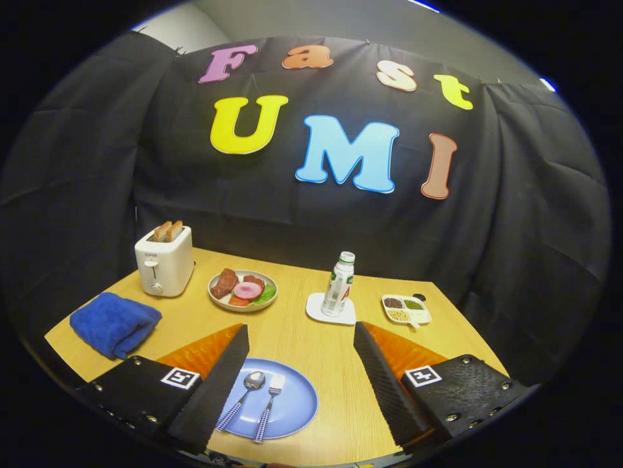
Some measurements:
Input: In the actual world, the light wooden table @ (299, 337) is how far from the boxy white toaster @ (164, 261)? (in centimeters)
Output: 40.1
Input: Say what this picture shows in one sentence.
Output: A two-fingered gripper reaches over a wooden table set with a toaster, plates, food, a bottle and a blue towel.
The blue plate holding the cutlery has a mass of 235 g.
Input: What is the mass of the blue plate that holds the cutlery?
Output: 235 g
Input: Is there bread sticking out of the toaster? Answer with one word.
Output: Yes
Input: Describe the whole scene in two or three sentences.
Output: A wooden table stands in front of a black curtain decorated with large colourful letters. On it are a white toaster, a blue cloth, a plate of food, a bottle on a white coaster, a divided dish and a blue plate with a spoon and fork. Two gripper fingers with black and orange parts extend in from the bottom of the view.
Input: Any idea how far the small white tray @ (407, 309) is from the tall bottle @ (338, 285)? (in centimeters)
Output: 27.1
